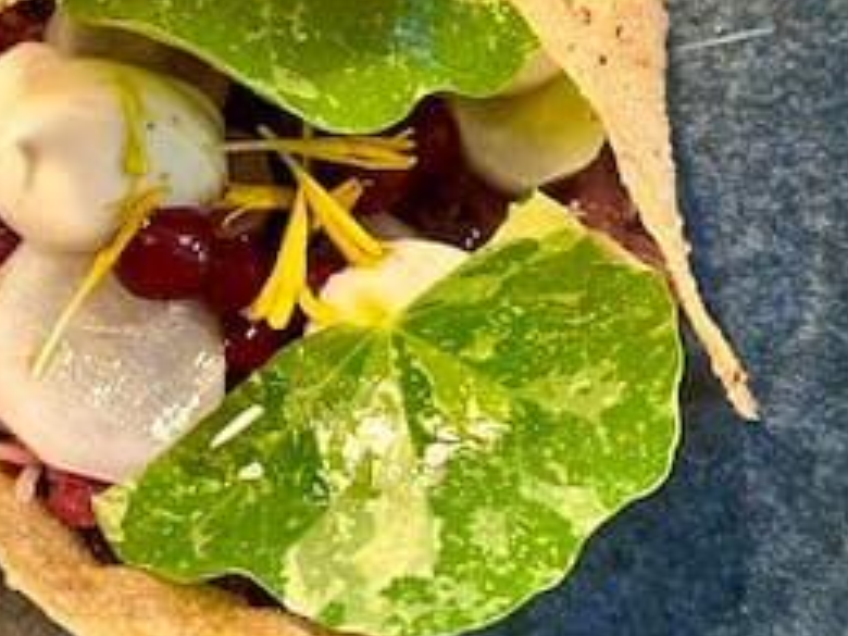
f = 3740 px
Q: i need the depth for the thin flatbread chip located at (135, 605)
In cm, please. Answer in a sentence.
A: The distance between the camera and the thin flatbread chip located at (135, 605) comes out to 45.1cm.
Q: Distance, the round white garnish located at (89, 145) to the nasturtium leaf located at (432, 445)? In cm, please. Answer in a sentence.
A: distance from the round white garnish located at (89, 145) to the nasturtium leaf located at (432, 445) is roughly 5.6cm
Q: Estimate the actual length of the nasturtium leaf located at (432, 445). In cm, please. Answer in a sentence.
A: Measured along its longest side, the nasturtium leaf located at (432, 445) is about 7.1cm.
